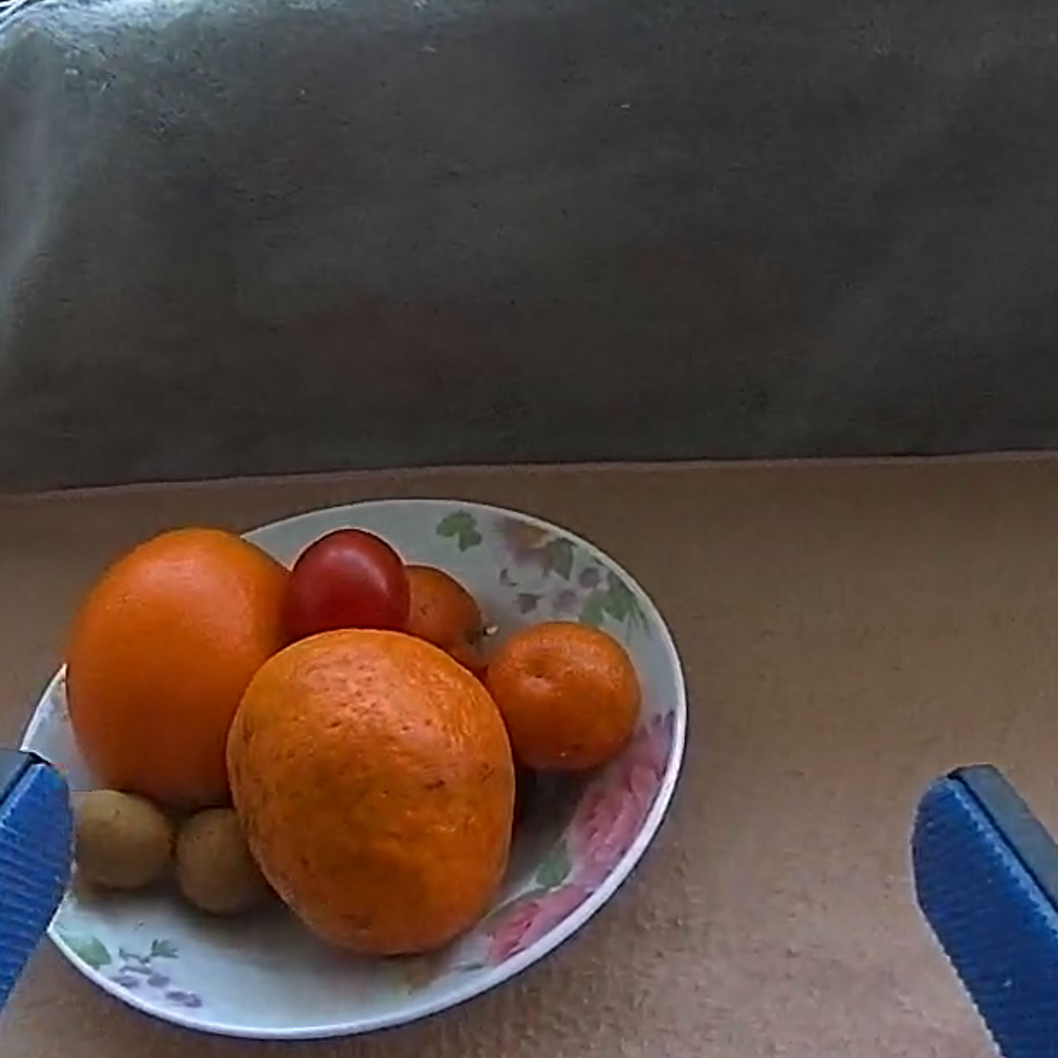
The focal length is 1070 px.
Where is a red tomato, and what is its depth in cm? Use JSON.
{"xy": [350, 576], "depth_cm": 25.8}
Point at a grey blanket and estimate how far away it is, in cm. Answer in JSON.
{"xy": [896, 178], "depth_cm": 27.8}
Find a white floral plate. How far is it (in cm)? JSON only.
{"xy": [263, 975], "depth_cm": 21.5}
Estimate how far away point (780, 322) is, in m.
0.31
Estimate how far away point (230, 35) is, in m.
0.29
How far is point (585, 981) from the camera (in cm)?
22.0
